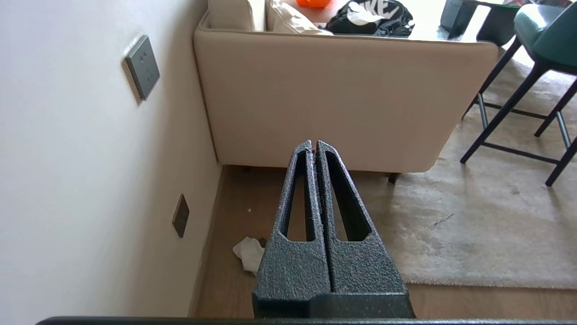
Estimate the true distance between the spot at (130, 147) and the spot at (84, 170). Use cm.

Just about 11.7 cm.

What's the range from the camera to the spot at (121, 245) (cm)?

47.7 cm, roughly.

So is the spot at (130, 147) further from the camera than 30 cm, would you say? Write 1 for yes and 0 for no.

1

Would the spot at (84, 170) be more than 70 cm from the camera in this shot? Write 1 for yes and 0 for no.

0

